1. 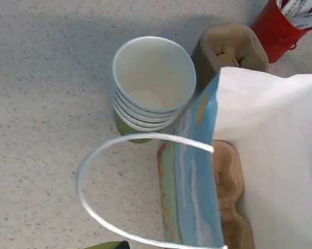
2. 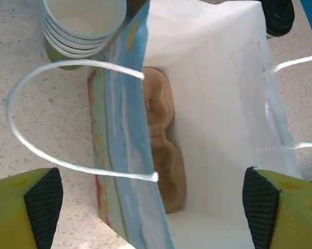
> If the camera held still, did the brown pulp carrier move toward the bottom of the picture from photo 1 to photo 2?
No.
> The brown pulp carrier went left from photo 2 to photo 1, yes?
No.
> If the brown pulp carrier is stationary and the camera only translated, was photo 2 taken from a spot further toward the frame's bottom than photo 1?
Yes.
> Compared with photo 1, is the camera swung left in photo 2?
No.
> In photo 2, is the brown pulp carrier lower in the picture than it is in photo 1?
No.
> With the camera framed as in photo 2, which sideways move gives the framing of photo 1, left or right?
Left.
